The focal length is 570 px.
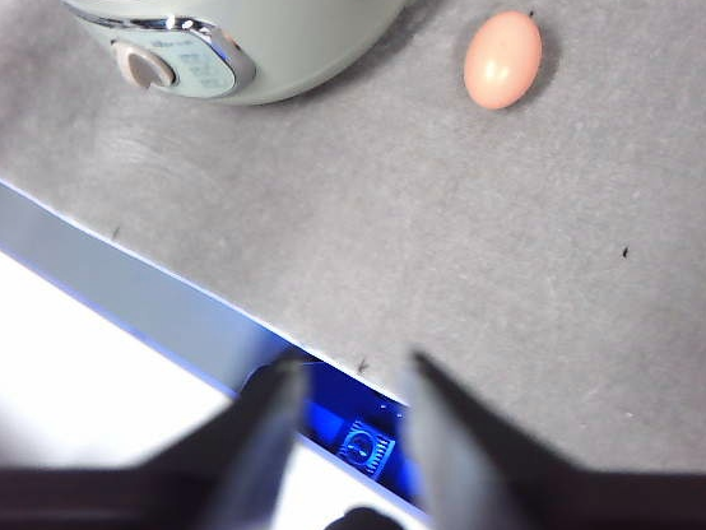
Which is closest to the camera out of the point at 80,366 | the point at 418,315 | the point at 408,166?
the point at 418,315

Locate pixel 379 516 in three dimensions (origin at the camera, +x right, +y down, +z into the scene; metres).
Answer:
(0.014, 0.139, 0.322)

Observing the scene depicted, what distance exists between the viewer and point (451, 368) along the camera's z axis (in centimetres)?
33.3

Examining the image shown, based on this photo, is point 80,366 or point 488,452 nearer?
point 488,452

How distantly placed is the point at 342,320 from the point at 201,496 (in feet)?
0.981

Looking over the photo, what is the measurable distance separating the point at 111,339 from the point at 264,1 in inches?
9.76

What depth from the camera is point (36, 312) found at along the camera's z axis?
429mm

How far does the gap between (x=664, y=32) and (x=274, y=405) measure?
0.348 meters

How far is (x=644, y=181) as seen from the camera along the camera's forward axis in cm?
32.1

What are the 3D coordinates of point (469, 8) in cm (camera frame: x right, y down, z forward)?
(7.8, -17.3, 38.2)

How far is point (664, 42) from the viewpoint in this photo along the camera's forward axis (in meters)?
0.335

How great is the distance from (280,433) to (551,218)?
274 mm

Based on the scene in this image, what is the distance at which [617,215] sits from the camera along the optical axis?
1.055ft

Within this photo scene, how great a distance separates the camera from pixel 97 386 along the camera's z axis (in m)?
0.397

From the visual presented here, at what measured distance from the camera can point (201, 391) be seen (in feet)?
1.224

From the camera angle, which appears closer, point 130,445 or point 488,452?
point 488,452

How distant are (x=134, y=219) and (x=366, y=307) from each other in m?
0.197

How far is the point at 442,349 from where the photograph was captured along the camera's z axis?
33.7cm

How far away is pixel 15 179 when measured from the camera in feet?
1.581

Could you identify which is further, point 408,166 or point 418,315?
point 408,166

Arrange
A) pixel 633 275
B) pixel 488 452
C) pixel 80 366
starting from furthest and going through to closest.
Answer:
pixel 80 366 > pixel 633 275 > pixel 488 452

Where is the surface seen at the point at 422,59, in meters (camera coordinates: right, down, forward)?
(0.047, -0.139, 0.385)

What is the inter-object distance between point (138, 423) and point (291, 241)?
15.5 cm
